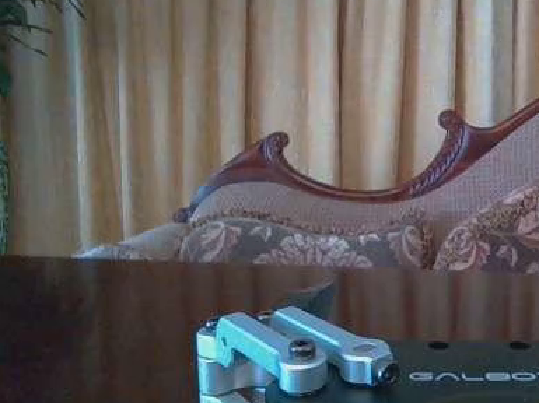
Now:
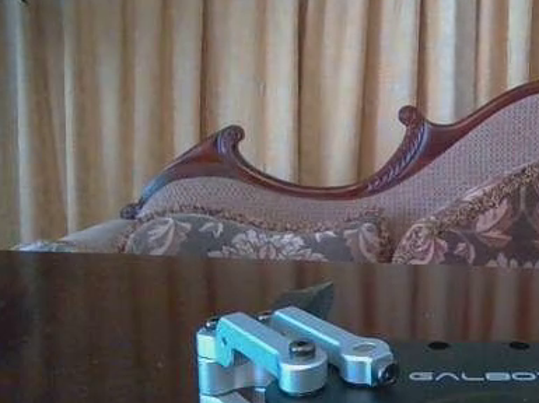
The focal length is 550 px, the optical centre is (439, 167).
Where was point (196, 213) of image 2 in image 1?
[245, 217]
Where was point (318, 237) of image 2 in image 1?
[362, 240]
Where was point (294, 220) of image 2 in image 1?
[339, 223]
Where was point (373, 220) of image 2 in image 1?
[415, 223]
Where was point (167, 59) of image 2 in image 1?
[213, 68]
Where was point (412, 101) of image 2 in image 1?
[451, 105]
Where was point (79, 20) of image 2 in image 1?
[131, 32]
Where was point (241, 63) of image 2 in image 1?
[284, 70]
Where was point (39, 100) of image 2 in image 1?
[96, 109]
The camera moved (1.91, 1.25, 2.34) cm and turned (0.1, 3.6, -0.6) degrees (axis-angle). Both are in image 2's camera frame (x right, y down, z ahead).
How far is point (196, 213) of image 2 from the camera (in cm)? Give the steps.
Match in image 1: (245, 217)
Lens distortion: small
Without the rotation = (245, 217) rotated by (-0.1, -3.6, 0.6) degrees = (205, 217)
Disparity in x = 205 − 196 = 9 px, too small to triangulate
Estimated depth ≈ 150.6 cm
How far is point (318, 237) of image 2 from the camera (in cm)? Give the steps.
Match in image 1: (362, 240)
Lens distortion: small
Without the rotation = (362, 240) rotated by (-0.1, -3.6, 0.6) degrees = (326, 241)
Disparity in x = 326 − 318 = 8 px, too small to triangulate
Estimated depth ≈ 152.0 cm
